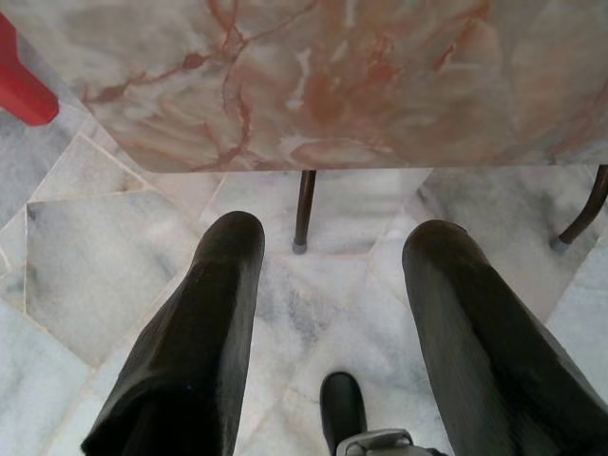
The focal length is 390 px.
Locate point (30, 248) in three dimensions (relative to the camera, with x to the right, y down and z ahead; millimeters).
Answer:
(-525, 34, 733)

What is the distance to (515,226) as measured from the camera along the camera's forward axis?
719 mm

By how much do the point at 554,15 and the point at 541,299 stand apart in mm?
554

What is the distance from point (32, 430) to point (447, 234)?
816 mm

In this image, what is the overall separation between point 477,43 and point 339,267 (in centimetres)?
46.8

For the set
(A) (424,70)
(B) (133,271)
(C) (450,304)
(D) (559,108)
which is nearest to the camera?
(C) (450,304)

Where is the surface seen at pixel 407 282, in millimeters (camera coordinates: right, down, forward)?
(28, 15, 109)

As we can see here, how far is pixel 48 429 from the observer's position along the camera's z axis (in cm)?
65.1

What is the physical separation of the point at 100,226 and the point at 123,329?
0.202 metres

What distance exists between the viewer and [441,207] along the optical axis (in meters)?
0.730

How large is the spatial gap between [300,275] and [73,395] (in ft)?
1.440

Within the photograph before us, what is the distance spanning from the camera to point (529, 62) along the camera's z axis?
309mm

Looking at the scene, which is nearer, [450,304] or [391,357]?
[450,304]

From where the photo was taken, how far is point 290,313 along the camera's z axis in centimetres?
68.3

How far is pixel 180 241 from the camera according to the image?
726mm

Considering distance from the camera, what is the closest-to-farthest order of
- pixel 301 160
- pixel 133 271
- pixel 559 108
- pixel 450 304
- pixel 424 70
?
pixel 450 304, pixel 424 70, pixel 559 108, pixel 301 160, pixel 133 271

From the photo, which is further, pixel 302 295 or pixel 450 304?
pixel 302 295

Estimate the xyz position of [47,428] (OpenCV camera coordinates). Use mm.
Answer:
(-435, 333, 651)

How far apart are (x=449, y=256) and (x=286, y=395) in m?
0.629

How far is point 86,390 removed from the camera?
66.4 cm

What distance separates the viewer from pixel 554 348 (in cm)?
6.3

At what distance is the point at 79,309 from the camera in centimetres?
70.0

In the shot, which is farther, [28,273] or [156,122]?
[28,273]
